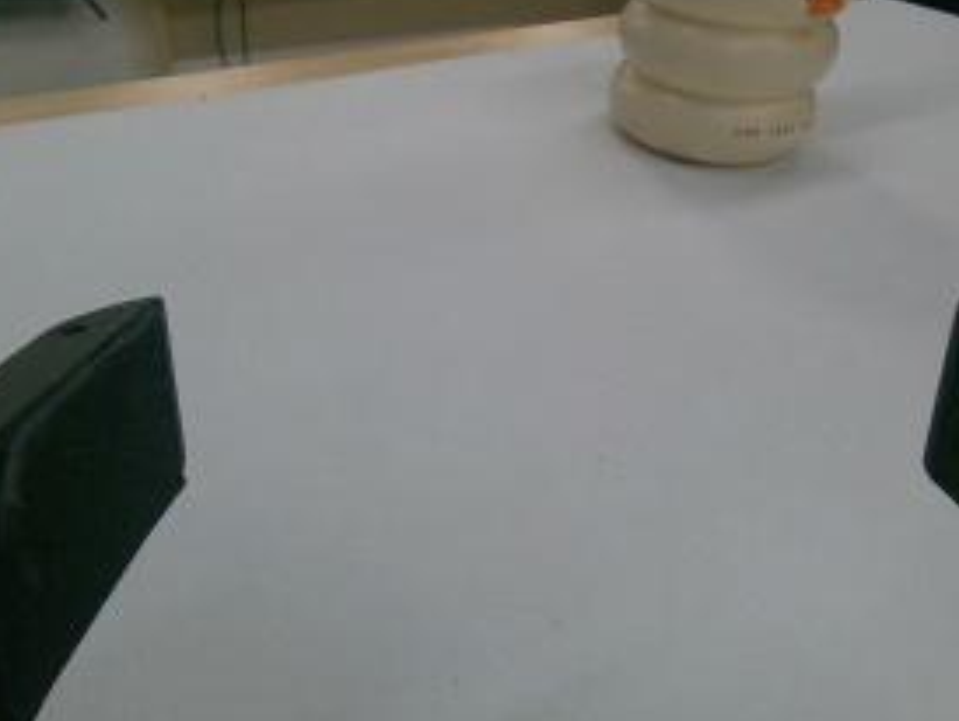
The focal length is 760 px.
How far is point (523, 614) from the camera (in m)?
0.171
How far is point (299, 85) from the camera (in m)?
0.433
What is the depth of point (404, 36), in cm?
166.9
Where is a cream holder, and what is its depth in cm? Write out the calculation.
Pixel: (726, 19)
Endpoints: (620, 23), (834, 56)
Span in the image = √((834 - 620)² + (56 - 23)²) = 217 px
Real span ≈ 9.8 cm
Distance = focal length · real span / span in the image = 760 · 9.8 / 217 = 34.3 cm
